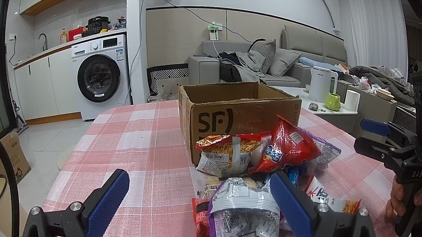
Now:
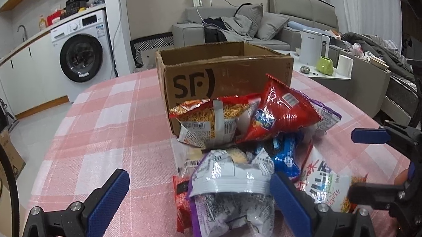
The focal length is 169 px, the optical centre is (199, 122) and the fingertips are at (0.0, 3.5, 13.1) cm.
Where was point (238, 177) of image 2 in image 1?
[251, 197]
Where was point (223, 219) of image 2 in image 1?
[237, 231]
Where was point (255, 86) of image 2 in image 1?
[267, 125]
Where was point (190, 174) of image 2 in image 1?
[209, 196]
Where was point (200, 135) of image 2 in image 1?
[219, 165]
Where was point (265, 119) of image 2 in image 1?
[274, 153]
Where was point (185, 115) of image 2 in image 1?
[208, 148]
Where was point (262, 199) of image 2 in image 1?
[270, 215]
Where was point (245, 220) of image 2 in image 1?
[254, 235]
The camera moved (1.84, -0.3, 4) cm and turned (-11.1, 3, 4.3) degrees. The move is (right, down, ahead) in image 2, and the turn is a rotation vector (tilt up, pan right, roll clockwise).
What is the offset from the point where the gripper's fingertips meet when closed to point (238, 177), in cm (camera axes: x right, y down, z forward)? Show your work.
Match in image 1: (251, 197)
Lens distortion: too large to triangulate
Depth by eye ≈ 13.4 cm
Right of the camera ≈ 3.2 cm
Down from the camera ≈ 4.6 cm
Offset = (right, down, depth) - fingertips = (3.2, 4.6, 13.4) - (0.0, 3.5, 13.1) = (3.2, 1.1, 0.3) cm
Between the fingers? maybe
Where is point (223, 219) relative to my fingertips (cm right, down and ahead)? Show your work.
Match in image 1: (237, 231)
Lens distortion: too large to triangulate
Depth by eye ≈ 12.9 cm
Right of the camera ≈ 2.1 cm
Down from the camera ≈ 8.5 cm
Offset = (right, down, depth) - fingertips = (2.1, 8.5, 12.9) - (0.0, 3.5, 13.1) = (2.1, 5.0, -0.2) cm
Between the fingers? no
